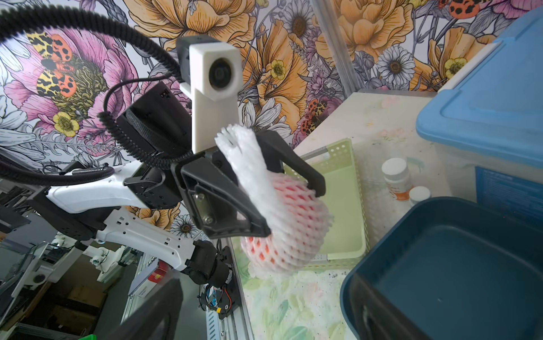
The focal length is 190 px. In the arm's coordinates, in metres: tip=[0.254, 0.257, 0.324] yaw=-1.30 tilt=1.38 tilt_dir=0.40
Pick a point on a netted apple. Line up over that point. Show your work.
Netted apple: pixel (293, 230)
Spot straight below the gripper: below the picture
Offset right in the picture ≈ 0.012 m
Offset up in the picture ≈ 0.033 m
Picture right, in the arm's axes = (cos(yaw), sin(yaw)) = (cos(-1.30), sin(-1.30)) = (0.267, -0.964)
Picture up, in the arm's axes = (-sin(yaw), cos(yaw)) = (0.964, 0.267)
Move = offset right × picture right + offset up × picture up = 0.012 × (0.267, -0.964) + 0.033 × (0.964, 0.267) = (0.035, -0.003) m
Goal = tip + move = (0.254, 0.257) + (0.035, -0.003) = (0.289, 0.254) m
Distance to move = √(0.035² + (-0.003)²) = 0.035 m
Lined up before moving (within 0.02 m)? 0.035 ≥ 0.02, so no
